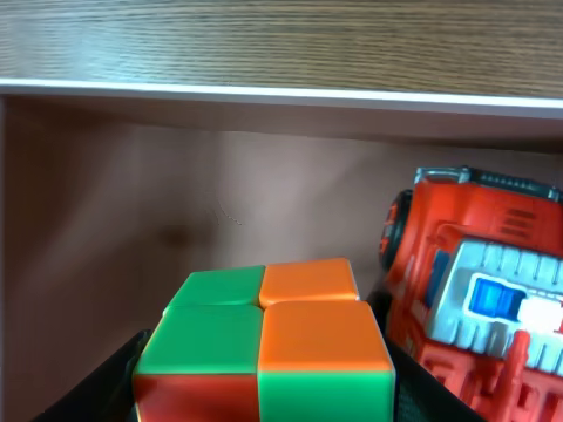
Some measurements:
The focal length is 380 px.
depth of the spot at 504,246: 10.4 centimeters.
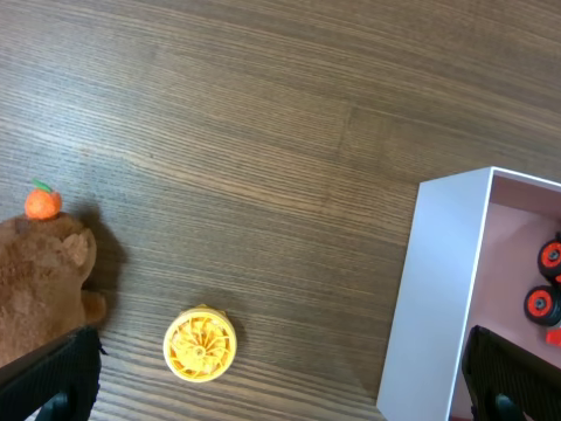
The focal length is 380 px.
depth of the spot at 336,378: 30.6 centimeters.
